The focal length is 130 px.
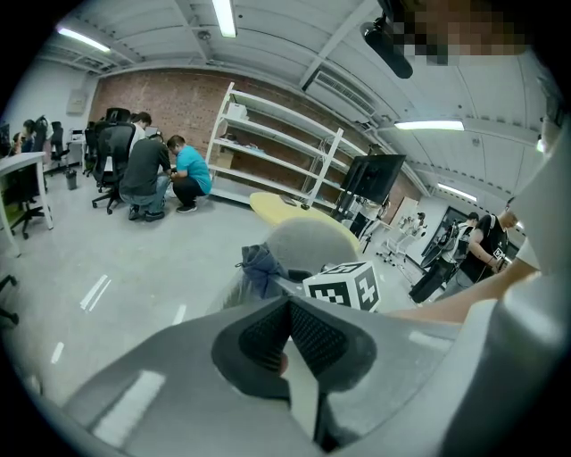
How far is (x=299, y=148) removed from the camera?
2461 mm

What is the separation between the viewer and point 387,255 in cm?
290.3

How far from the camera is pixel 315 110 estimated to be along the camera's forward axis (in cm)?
222.6

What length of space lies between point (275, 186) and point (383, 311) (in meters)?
2.501

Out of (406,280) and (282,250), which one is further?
(406,280)

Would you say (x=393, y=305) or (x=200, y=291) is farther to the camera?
(x=393, y=305)

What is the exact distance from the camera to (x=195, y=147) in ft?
7.147

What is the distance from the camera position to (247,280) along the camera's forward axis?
0.903 ft

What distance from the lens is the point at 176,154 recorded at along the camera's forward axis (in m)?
1.282

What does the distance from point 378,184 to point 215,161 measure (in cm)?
248.9

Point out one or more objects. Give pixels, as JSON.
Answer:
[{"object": "cloth", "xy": [261, 268]}]

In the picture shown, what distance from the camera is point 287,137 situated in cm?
192.5

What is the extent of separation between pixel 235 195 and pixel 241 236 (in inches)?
40.18

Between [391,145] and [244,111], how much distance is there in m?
3.360

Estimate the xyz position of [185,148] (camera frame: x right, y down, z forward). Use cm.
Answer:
(-124.0, -102.0, 127.4)

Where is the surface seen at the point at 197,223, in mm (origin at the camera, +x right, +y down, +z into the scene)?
(-1117, -100, 1526)

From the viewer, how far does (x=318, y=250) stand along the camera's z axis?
36.1 centimetres

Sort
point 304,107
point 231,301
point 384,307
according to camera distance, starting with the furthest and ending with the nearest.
point 304,107 → point 384,307 → point 231,301
